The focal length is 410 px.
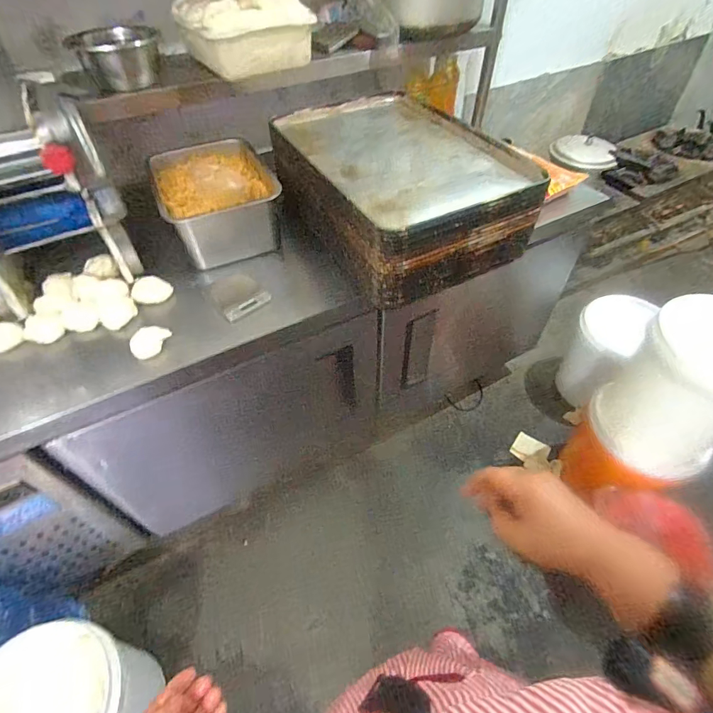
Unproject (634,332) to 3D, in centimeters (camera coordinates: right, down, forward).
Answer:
(91.6, -7.8, 135.2)

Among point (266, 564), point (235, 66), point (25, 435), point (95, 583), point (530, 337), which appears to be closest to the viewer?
point (25, 435)

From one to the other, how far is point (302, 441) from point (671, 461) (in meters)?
1.088

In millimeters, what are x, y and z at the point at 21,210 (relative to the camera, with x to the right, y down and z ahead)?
(-668, -291, 817)

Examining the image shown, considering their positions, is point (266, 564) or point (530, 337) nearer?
point (266, 564)

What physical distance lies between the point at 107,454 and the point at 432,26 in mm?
1450

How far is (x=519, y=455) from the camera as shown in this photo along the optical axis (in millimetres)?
1536

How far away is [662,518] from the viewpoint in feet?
3.698

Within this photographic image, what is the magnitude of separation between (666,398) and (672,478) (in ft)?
0.829

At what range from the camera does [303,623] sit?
1225 millimetres

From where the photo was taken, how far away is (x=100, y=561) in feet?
3.630

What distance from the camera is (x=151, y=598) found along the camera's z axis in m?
1.192

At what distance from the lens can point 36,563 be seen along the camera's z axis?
0.974 metres

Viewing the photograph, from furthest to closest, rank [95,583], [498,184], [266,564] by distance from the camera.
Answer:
1. [266,564]
2. [95,583]
3. [498,184]

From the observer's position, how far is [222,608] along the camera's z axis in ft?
4.030

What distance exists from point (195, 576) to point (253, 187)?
113.4 cm

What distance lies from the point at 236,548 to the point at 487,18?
1.762 metres

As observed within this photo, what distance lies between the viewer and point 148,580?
1.202 metres

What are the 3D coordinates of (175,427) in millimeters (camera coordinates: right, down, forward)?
(-567, 222, 1284)

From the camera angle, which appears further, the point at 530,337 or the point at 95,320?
the point at 530,337

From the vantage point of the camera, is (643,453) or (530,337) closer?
(643,453)

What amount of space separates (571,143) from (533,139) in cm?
23.4

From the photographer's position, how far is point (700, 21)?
1897 millimetres
